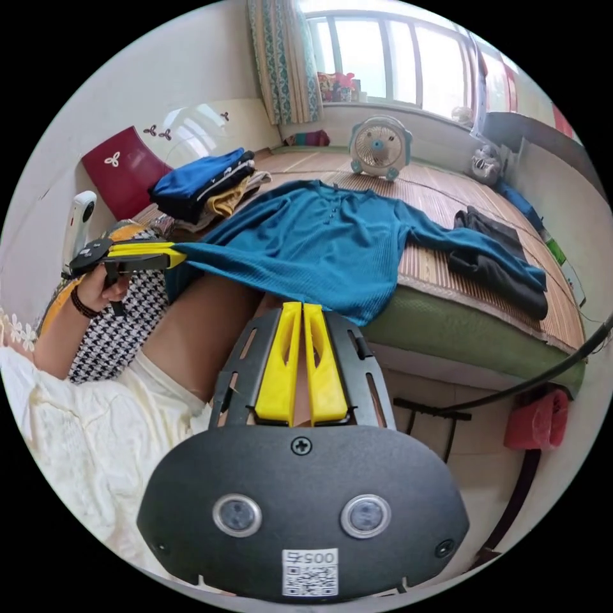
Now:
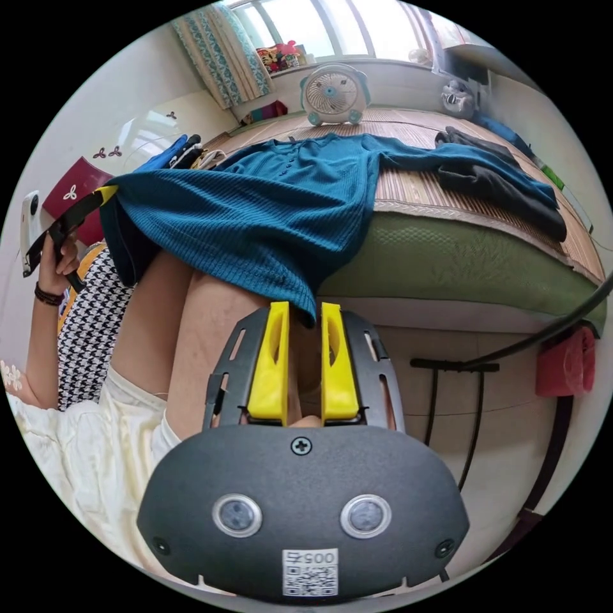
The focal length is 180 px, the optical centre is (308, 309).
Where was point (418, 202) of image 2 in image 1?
[427, 280]
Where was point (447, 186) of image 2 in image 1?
[453, 268]
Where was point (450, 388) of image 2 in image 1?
[424, 429]
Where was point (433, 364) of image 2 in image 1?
[412, 405]
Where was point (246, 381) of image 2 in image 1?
moved
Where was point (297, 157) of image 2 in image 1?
[340, 209]
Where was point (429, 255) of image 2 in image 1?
[425, 322]
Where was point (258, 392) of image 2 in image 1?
moved
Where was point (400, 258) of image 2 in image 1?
[404, 320]
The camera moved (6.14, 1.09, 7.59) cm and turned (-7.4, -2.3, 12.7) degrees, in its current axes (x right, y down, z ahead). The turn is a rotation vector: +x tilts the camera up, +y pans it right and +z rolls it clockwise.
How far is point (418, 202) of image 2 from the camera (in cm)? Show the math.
Same point in image 1: (427, 280)
Lens distortion: too large to triangulate
Estimated depth ≈ 20.8 cm
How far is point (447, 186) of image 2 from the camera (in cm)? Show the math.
Same point in image 1: (453, 268)
Lens distortion: too large to triangulate
Estimated depth ≈ 19.5 cm
